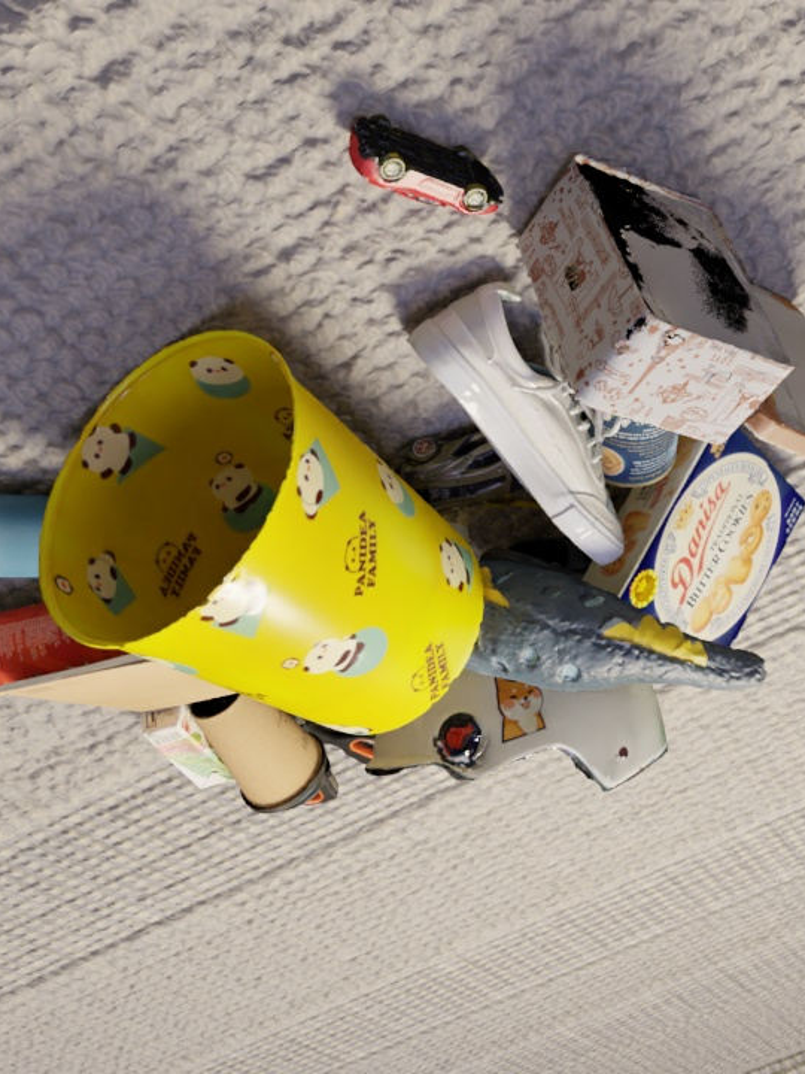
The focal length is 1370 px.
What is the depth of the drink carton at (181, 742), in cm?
128.9
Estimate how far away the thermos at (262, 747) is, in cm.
127.9
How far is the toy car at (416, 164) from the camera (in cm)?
85.9
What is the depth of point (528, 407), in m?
0.97
